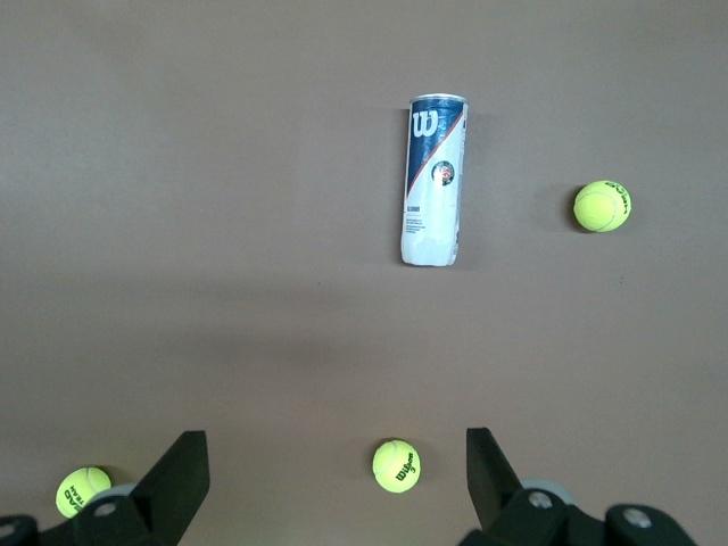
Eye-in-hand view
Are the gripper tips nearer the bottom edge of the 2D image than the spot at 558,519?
no
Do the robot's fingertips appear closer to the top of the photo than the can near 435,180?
no
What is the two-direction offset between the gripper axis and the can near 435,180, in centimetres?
right: 9.9 cm and up: 13.1 cm
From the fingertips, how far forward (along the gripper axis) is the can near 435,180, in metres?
0.394 m
